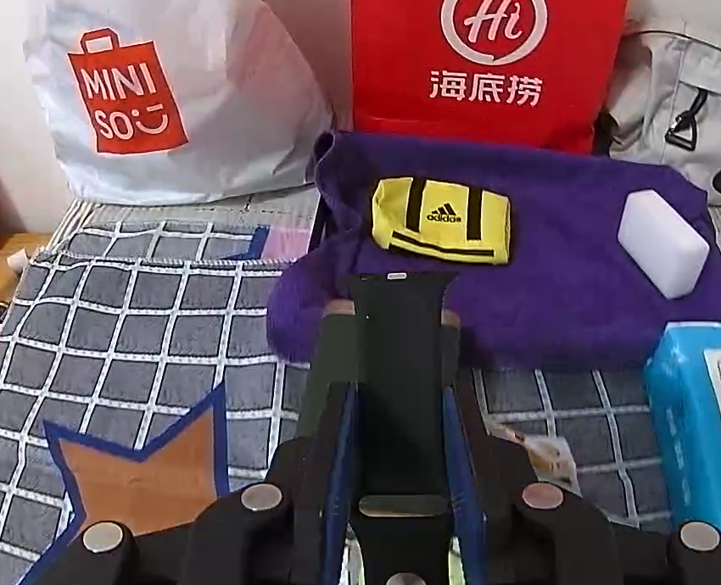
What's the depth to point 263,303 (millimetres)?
372 millimetres
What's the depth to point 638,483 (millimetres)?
278 millimetres
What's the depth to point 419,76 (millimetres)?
410 millimetres
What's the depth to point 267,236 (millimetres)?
417 millimetres
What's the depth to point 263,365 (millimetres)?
336 millimetres
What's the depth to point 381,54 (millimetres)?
399 millimetres
